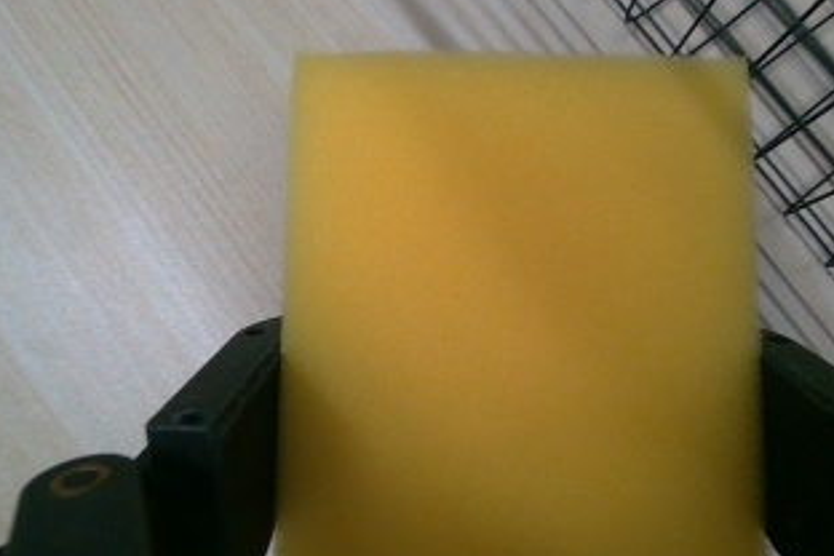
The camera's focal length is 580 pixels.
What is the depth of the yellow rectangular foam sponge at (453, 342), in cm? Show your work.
Physical size ~ 6.6 cm
Opposite edges: (284, 342), (755, 342)
Apparent size = 755 - 284 = 471 px
Distance = focal length * physical size / apparent size = 580 * 6.6 / 471 = 8.1 cm
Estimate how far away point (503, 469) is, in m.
0.078
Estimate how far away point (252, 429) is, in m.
0.072
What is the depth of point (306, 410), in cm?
8.0
